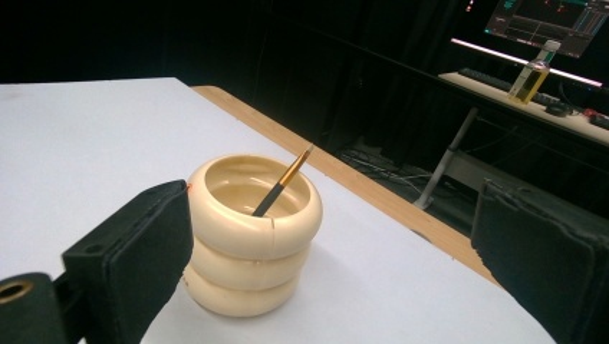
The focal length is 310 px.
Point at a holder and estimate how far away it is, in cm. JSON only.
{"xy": [252, 232], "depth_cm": 19.6}
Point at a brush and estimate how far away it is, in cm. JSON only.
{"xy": [282, 184], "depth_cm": 25.1}
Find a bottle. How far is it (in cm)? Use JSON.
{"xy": [530, 76], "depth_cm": 104.6}
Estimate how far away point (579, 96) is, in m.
1.300
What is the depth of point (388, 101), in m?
2.090
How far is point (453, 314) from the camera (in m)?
0.306
